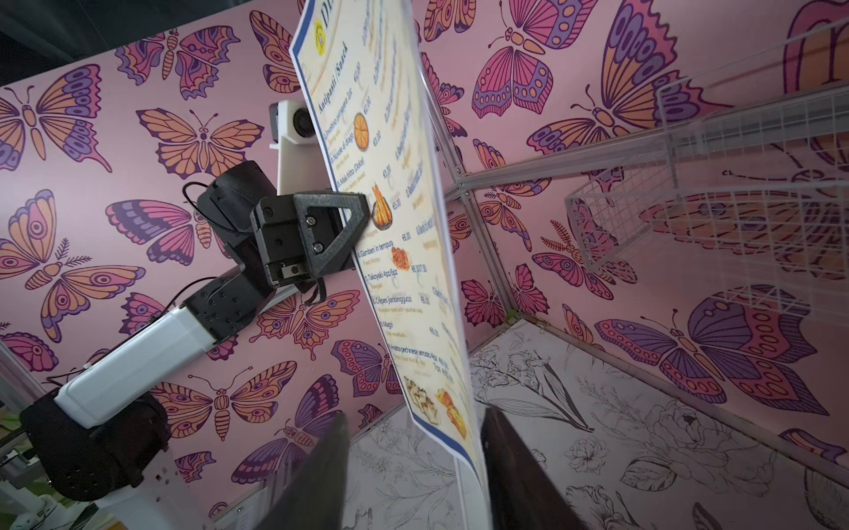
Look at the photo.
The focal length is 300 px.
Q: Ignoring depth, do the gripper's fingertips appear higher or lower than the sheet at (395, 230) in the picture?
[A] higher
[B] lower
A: [B] lower
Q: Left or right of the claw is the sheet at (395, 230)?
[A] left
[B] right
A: [A] left
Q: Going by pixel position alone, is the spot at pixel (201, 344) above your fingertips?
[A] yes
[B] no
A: [A] yes
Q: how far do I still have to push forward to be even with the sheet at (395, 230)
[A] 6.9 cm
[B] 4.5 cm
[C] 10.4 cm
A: [C] 10.4 cm
